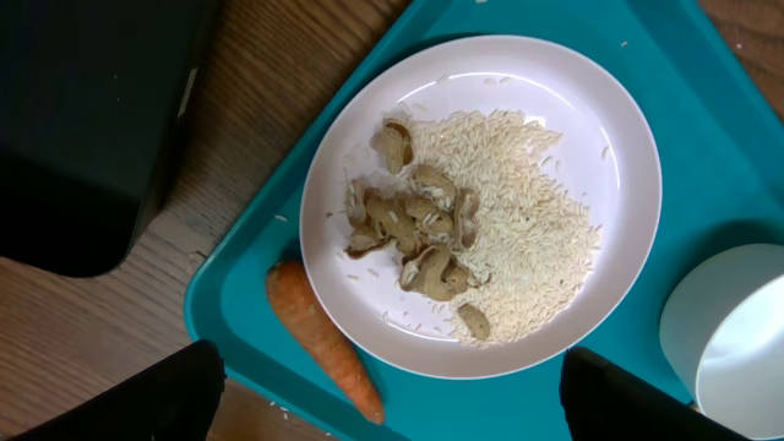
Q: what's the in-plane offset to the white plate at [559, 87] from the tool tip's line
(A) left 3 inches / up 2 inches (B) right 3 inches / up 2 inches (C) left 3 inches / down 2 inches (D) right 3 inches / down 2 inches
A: B
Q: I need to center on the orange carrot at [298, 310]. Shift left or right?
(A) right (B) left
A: B
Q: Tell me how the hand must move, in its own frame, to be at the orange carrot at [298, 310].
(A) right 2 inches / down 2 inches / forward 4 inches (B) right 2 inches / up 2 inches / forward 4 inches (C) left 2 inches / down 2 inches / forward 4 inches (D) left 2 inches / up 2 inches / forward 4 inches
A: C
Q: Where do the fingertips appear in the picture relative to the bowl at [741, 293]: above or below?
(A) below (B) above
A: A
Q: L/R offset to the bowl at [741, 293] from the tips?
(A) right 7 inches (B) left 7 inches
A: A
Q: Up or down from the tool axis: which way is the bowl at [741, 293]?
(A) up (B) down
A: B
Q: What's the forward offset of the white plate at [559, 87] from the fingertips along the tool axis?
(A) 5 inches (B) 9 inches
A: A
